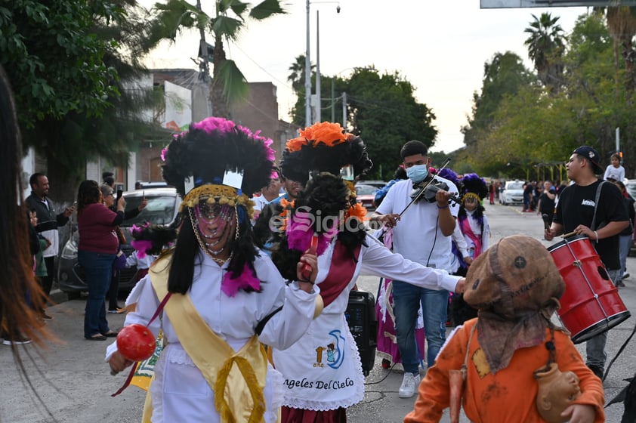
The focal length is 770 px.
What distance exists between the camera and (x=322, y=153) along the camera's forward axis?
198 inches

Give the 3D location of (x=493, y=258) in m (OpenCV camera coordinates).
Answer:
(0.68, 0.18, 2.98)

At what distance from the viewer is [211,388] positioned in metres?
3.36

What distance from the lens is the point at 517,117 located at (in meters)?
50.1

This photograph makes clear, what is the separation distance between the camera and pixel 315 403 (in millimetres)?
4504

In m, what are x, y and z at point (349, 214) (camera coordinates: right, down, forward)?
(0.19, 0.02, 4.78)

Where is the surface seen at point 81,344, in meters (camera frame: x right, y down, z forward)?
(-2.80, 1.58, 9.18)

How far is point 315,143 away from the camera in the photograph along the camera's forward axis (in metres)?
5.04

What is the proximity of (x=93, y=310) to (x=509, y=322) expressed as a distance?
23.9 ft

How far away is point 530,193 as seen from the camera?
4541 cm

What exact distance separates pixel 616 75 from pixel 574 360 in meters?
35.2

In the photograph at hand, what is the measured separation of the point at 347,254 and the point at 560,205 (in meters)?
3.04

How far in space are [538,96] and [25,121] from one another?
40.3 metres

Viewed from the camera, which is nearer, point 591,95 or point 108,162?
point 108,162

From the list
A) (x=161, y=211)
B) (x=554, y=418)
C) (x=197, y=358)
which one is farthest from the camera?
(x=161, y=211)

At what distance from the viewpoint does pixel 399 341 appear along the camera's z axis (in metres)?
6.57

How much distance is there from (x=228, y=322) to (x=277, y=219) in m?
1.47

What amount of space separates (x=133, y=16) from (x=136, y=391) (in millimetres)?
9870

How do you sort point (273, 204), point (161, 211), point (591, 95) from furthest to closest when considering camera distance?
point (591, 95) > point (161, 211) > point (273, 204)

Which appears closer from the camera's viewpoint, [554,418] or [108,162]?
[554,418]

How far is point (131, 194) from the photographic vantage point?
557 inches

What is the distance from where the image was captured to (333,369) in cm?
457

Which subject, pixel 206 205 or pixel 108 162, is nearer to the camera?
pixel 206 205
